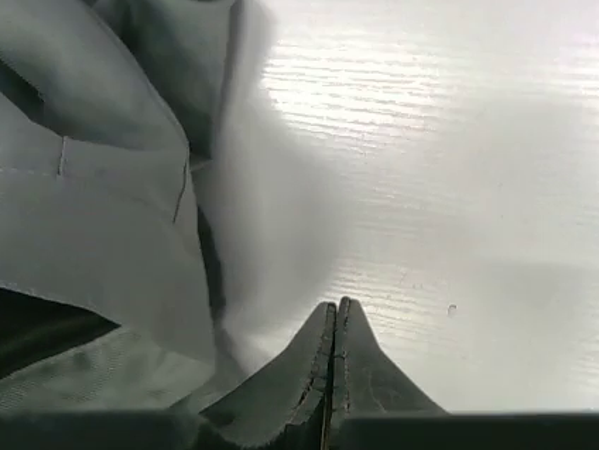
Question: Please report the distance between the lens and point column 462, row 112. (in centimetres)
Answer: Around 21.5 centimetres

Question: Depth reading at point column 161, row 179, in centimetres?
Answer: Around 22.6 centimetres

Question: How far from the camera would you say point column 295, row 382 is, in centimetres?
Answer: Around 9.1 centimetres

